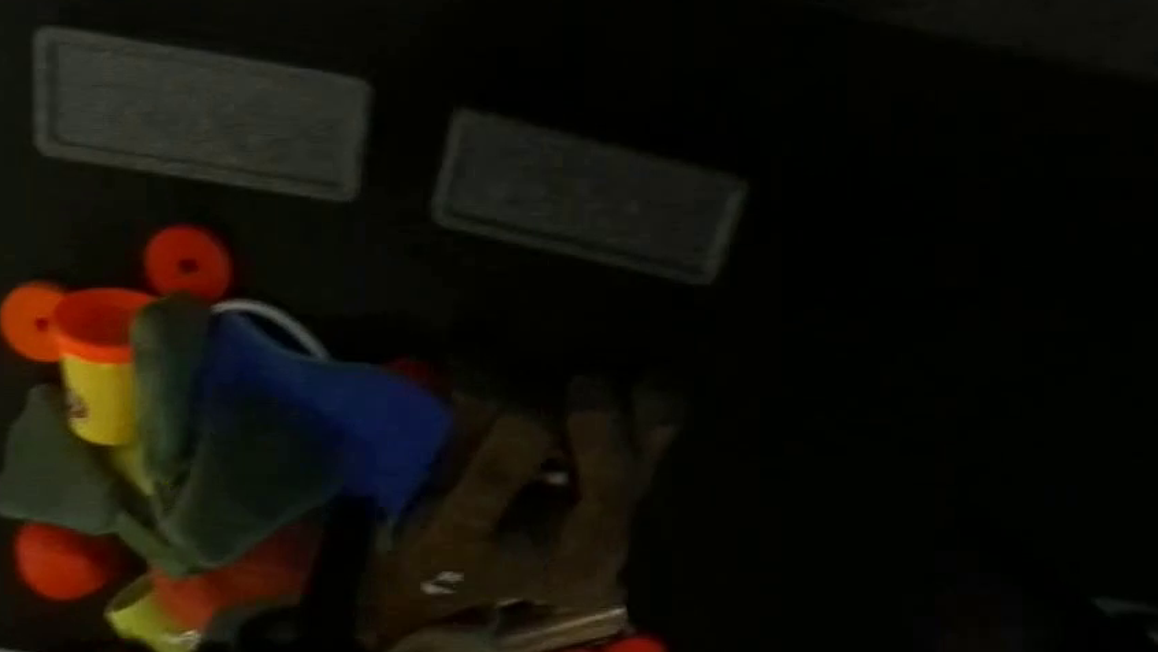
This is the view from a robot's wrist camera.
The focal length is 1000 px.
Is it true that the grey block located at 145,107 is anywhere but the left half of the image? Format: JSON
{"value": "no"}
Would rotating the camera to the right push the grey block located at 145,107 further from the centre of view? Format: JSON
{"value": "yes"}
